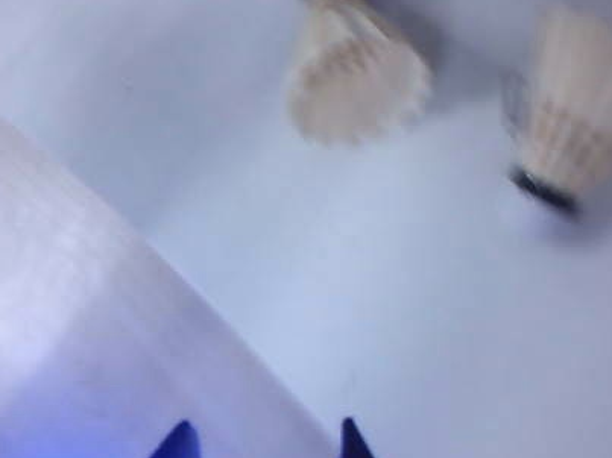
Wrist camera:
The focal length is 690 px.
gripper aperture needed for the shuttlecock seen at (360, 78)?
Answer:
5.9 centimeters
